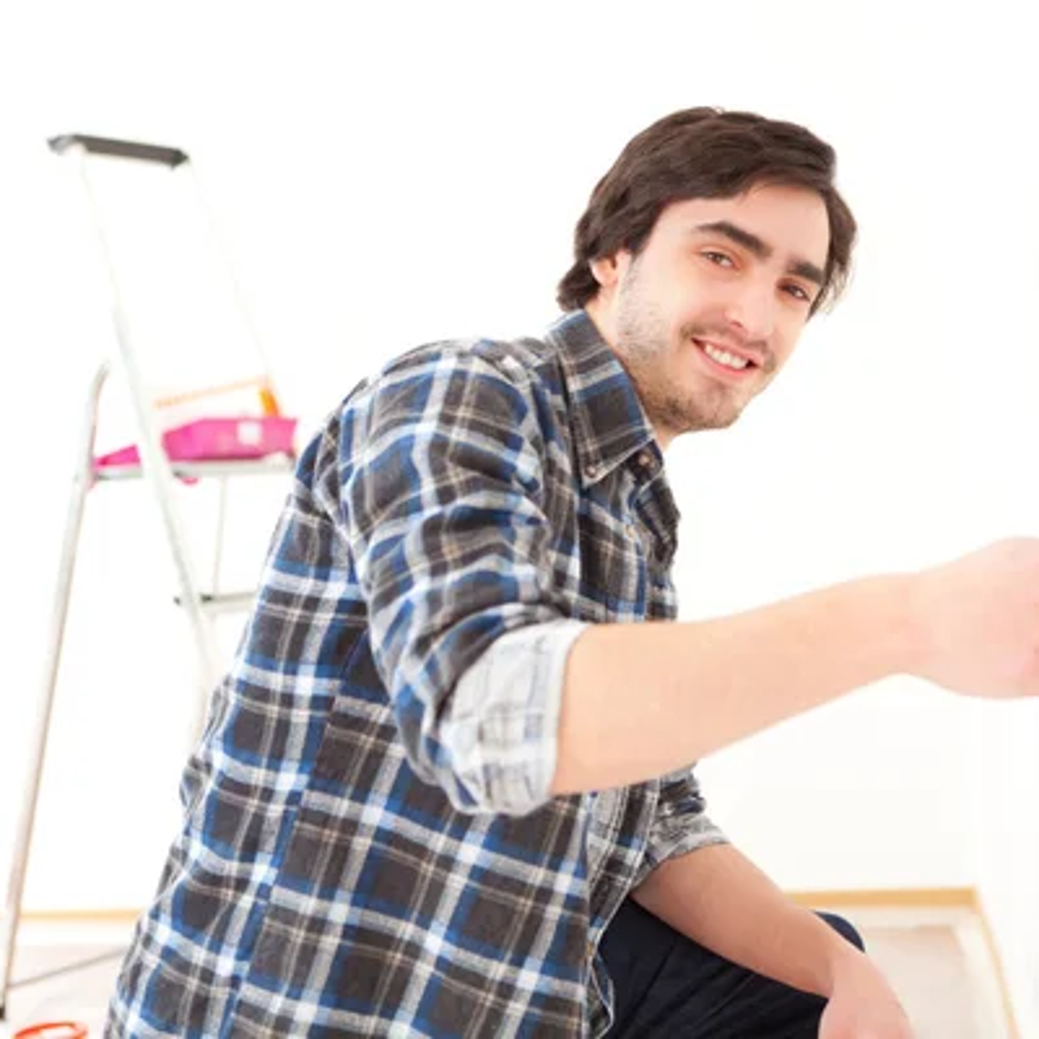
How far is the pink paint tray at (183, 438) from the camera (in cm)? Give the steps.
Edge pixels: (97, 457), (294, 448)
Actual size ≈ 29.1 cm
Size in the image = √((294 − 97)² + (457 − 448)²) = 197 px
Focal length ≈ 1520 px
Depth = focal length × actual size / size in the image = 1520 × 29.1 / 197 = 224.5 cm
